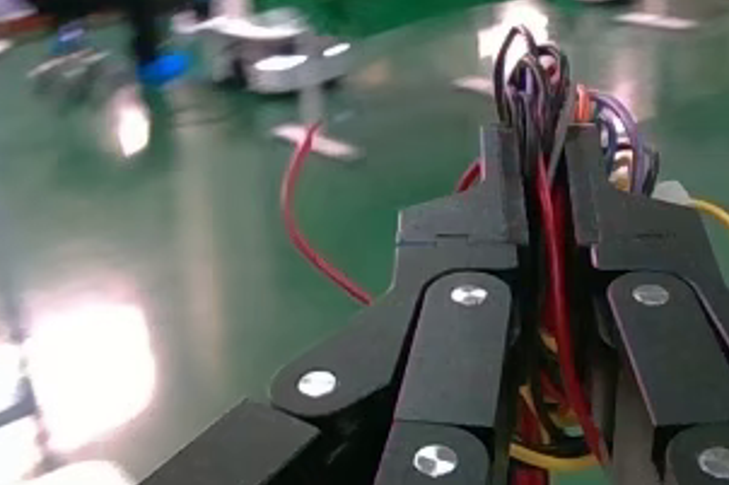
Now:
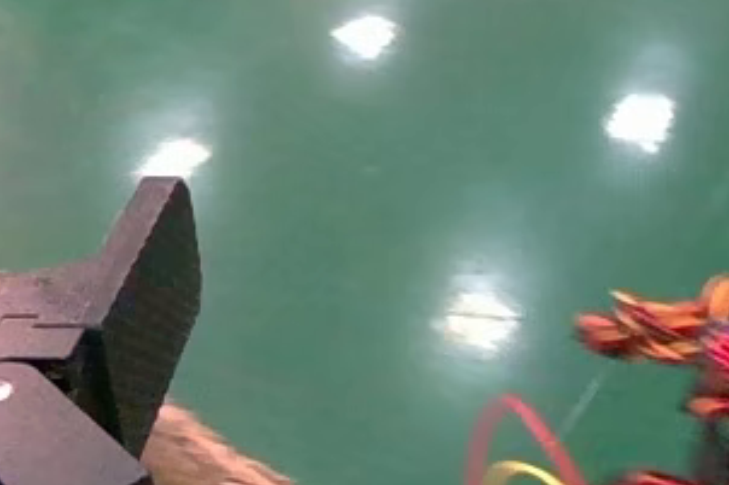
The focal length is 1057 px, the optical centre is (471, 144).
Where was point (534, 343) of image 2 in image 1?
out of view
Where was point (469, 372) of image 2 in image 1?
out of view
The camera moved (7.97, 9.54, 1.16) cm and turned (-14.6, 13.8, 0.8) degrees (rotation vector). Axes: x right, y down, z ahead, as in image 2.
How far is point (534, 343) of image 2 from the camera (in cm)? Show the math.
In image 1: out of view, so can't triangulate
Depth ≈ 172.1 cm
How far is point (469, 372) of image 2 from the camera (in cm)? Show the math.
In image 1: out of view, so can't triangulate
Depth ≈ 166.3 cm
